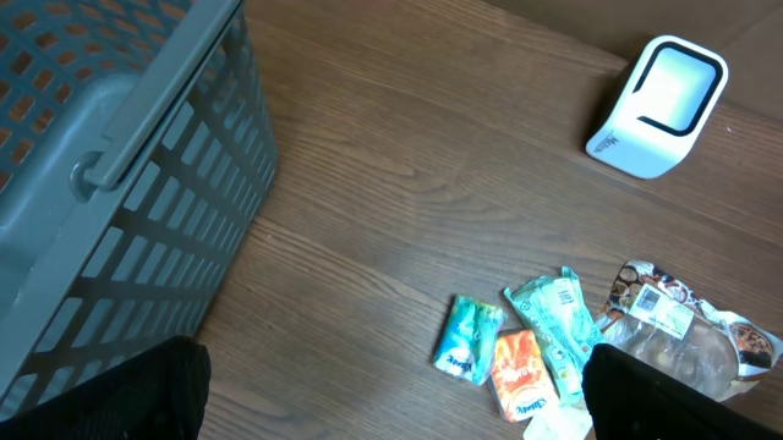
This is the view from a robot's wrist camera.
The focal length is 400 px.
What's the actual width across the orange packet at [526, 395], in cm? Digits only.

5.1

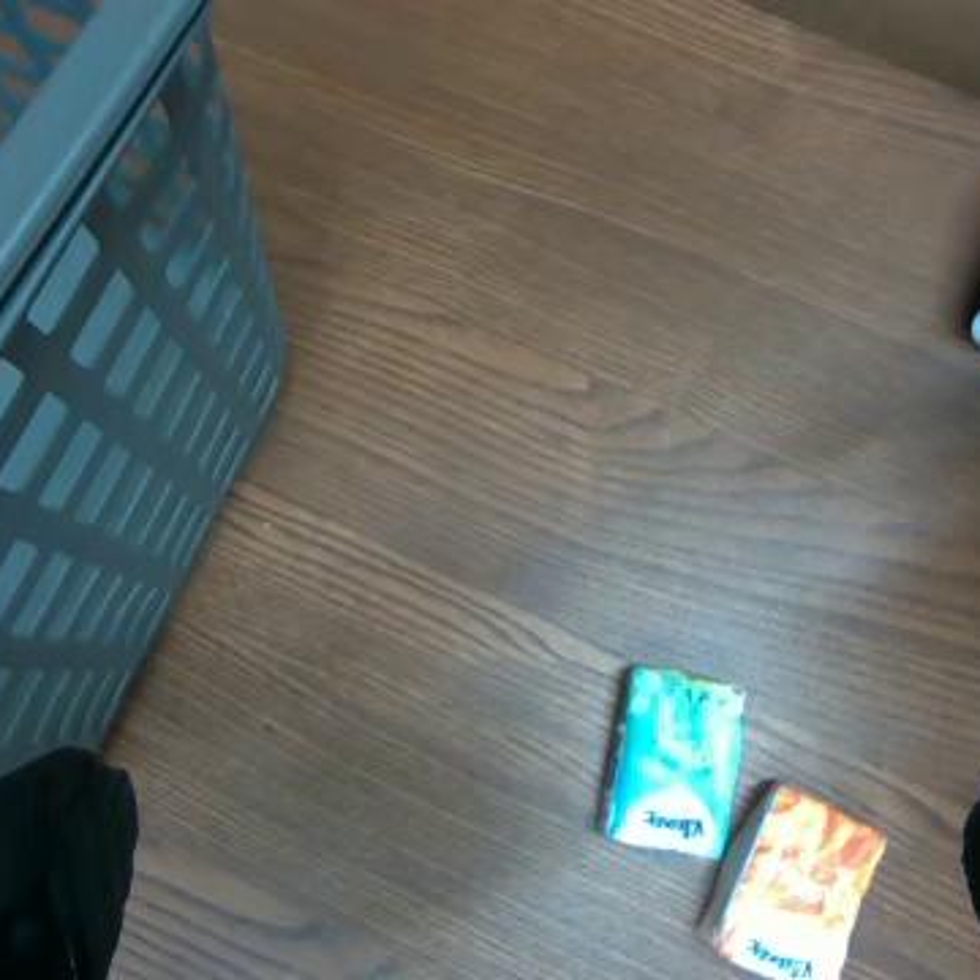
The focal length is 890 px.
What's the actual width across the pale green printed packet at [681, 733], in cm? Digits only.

5.3

